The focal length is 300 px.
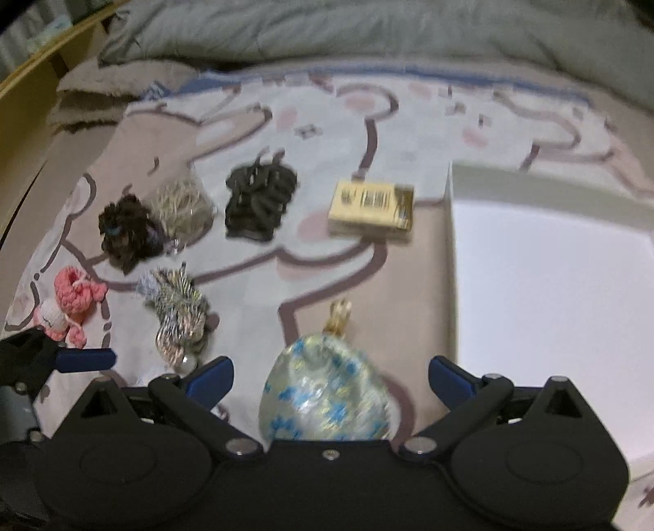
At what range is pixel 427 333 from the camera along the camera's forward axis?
0.741 feet

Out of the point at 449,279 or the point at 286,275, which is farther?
the point at 286,275

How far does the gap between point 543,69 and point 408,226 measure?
26.39 inches

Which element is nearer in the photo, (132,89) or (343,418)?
(343,418)

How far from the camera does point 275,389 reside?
19.2 centimetres

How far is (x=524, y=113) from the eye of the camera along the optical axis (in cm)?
34.9

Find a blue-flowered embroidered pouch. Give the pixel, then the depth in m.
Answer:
(327, 398), 0.180 m

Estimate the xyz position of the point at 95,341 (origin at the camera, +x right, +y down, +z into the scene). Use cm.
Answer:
(-26.4, 6.4, 25.4)

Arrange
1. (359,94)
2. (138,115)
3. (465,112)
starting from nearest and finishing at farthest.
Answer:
(465,112) < (359,94) < (138,115)

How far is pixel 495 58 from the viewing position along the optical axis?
1.549ft

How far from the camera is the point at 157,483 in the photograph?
39 millimetres

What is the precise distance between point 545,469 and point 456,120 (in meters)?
0.43

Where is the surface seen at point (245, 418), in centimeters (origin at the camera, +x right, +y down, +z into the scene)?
(-6.7, 10.2, 20.7)

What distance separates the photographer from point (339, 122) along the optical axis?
1.192 ft

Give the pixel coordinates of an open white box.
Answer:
(543, 286)

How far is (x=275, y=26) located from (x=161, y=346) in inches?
26.03

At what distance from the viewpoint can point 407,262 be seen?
258mm

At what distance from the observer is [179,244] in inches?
11.61

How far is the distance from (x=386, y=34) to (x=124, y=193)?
0.59m
